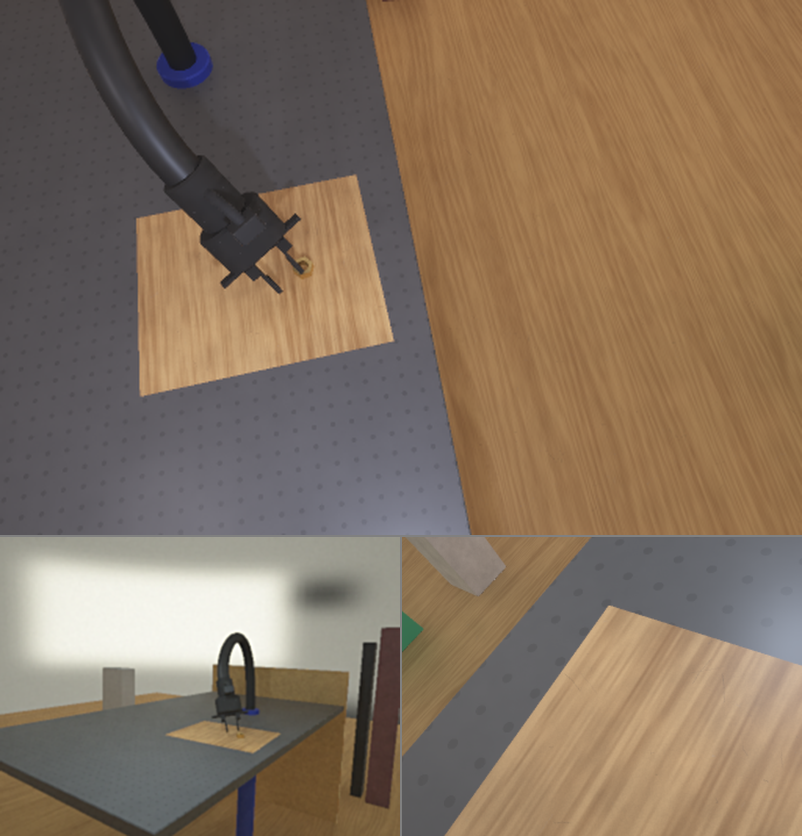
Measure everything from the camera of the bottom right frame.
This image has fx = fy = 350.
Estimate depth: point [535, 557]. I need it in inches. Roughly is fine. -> I'd say 61 inches.
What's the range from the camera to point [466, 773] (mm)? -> Roughly 199 millimeters from the viewpoint.
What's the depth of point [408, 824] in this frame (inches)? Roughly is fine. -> Close to 8 inches.
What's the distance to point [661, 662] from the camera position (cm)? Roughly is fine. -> 19 centimeters, roughly.
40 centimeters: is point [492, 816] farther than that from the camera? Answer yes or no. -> No.
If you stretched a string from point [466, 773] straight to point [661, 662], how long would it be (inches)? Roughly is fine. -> 5 inches or so.
